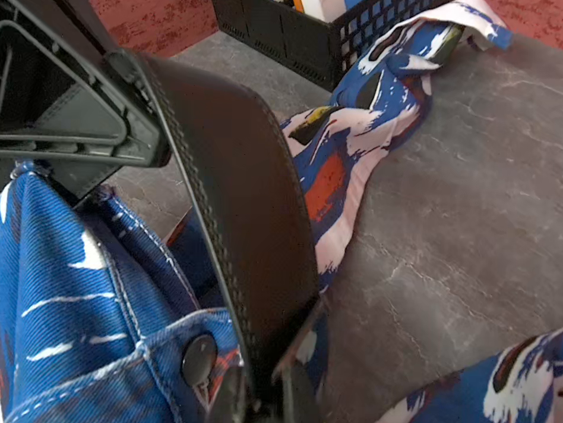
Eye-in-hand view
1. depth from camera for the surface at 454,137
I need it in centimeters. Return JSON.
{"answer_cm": 42.7}
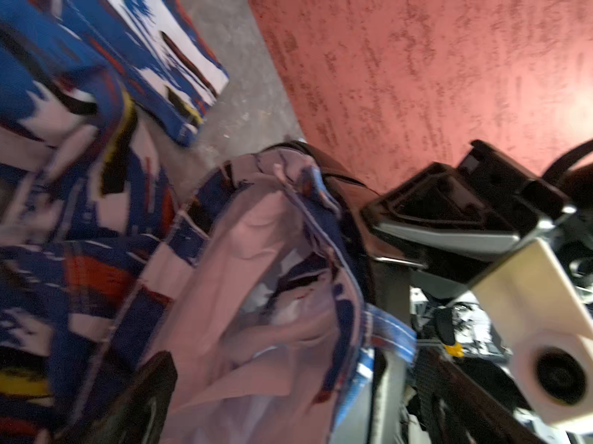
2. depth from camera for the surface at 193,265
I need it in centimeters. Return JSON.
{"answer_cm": 23.3}
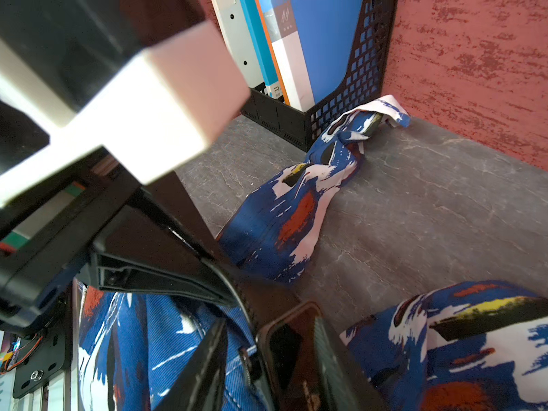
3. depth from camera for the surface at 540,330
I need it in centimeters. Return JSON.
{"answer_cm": 22.9}
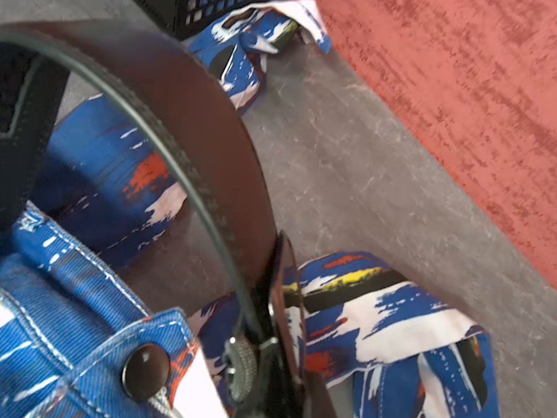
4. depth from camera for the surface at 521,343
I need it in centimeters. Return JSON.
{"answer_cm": 45.1}
